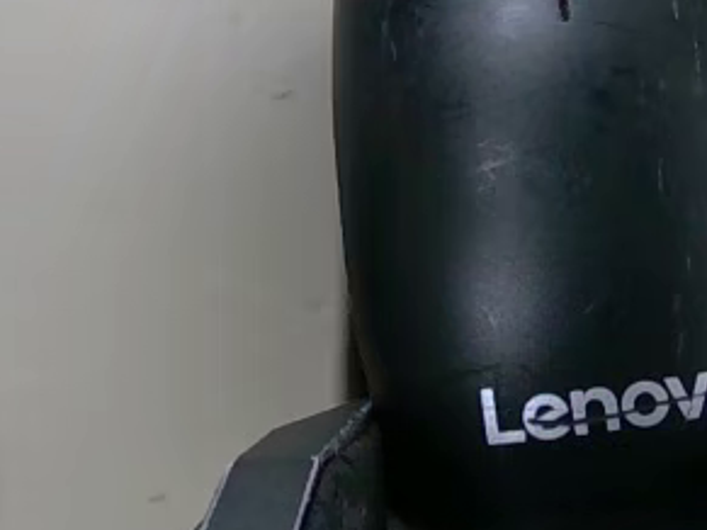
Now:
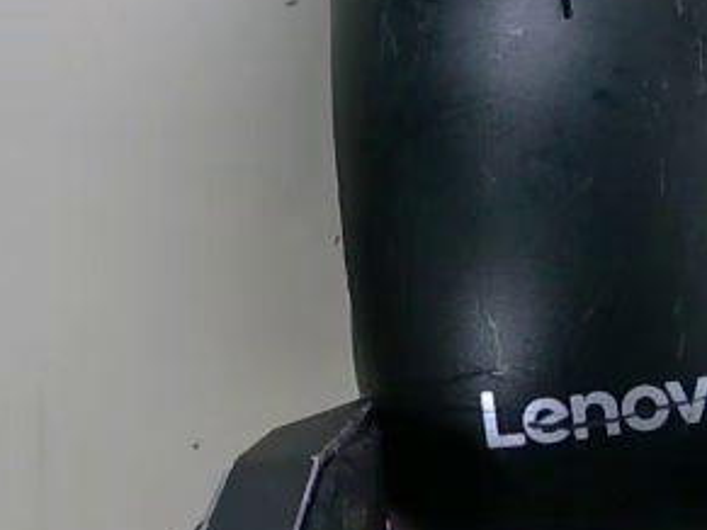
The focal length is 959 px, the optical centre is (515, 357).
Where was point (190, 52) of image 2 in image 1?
[186, 135]
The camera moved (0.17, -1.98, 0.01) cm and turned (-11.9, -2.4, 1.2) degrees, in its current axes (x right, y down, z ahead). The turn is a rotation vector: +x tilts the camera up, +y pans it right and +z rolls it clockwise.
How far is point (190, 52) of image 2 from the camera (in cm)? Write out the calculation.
Same point in image 1: (186, 135)
Lens distortion: small
With the camera's turn undone = (186, 135) rotated by (11.9, 2.4, -1.2) degrees = (201, -77)
Disparity in y = -77 - 52 = -129 px
Pixels from centre = -77 - 357 = -434 px
Depth = (focal length · move down - pixels from centre · move ahead) / disparity = (959 · (-1.98) - (-434) · 0.01) / (-129) = (-1898.82 - (-4.34)) / (-129) = -1894.48 / (-129) = 14.7 cm
